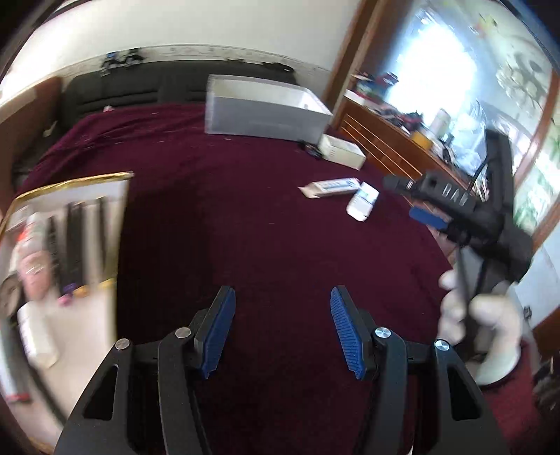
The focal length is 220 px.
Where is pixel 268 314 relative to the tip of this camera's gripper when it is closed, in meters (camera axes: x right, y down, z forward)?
(-0.011, 0.040, 0.065)

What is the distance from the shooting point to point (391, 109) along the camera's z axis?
102.0 centimetres

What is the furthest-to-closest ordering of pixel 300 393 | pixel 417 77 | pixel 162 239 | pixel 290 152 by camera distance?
pixel 417 77
pixel 290 152
pixel 162 239
pixel 300 393

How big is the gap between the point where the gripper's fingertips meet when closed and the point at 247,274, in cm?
9.6

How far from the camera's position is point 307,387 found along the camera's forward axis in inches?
6.11

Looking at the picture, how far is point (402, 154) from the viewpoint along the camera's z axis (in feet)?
2.889

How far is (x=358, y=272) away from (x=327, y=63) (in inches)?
74.00

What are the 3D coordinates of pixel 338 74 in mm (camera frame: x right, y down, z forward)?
(440, -1235, 1239)

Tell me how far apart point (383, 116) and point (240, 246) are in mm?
1188

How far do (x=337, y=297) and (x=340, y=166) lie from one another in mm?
431

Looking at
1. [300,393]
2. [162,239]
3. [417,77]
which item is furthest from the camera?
[417,77]

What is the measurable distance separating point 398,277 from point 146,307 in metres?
0.318

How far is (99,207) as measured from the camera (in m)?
0.199

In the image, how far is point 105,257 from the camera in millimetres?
172

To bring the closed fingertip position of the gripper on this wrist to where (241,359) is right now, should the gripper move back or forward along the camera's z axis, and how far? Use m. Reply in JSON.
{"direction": "forward", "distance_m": 0.030}

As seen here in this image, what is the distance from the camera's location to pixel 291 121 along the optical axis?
431 millimetres

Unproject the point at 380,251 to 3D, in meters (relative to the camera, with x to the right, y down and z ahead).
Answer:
(0.155, 0.022, 0.306)

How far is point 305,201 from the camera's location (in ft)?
1.094

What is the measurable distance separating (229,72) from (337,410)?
1.602 meters

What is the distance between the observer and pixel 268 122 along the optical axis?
420 millimetres

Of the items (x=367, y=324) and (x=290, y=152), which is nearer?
(x=367, y=324)

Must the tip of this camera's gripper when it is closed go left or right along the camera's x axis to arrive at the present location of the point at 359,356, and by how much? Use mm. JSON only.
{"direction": "right", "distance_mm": 30}

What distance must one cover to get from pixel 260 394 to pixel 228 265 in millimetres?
134

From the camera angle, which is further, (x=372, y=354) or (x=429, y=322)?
(x=429, y=322)

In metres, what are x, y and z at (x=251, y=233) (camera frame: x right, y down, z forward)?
(-0.035, -0.004, 0.258)

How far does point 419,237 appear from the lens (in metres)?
0.372
